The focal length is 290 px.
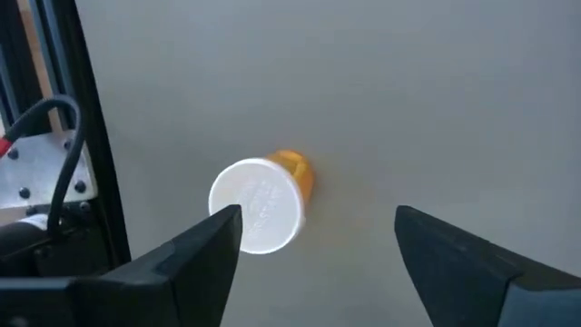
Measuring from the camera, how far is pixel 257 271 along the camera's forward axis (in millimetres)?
218

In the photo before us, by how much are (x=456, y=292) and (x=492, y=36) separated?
0.493ft

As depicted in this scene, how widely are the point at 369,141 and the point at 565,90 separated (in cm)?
10.6

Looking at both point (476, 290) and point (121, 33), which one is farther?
point (121, 33)

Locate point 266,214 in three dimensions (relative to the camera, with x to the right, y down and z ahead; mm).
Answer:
(-12, 23, 138)

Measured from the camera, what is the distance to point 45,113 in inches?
8.15

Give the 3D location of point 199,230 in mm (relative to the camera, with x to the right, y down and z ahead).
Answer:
(-26, 18, 82)

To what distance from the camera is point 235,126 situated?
7.83 inches

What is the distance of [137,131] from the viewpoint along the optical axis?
215 millimetres

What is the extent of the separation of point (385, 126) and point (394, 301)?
119 mm

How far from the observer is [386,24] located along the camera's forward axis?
6.63 inches

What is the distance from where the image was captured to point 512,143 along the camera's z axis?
6.58 inches

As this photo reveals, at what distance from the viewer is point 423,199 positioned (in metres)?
0.183

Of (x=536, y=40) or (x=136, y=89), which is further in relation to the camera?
(x=136, y=89)

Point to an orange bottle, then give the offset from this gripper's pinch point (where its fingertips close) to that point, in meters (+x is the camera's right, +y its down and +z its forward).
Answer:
(263, 202), offset (-0.024, -0.002, 0.028)

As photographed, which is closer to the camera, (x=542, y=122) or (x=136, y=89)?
(x=542, y=122)

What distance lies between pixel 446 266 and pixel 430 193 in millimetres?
115

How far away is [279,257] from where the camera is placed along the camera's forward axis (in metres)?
0.212
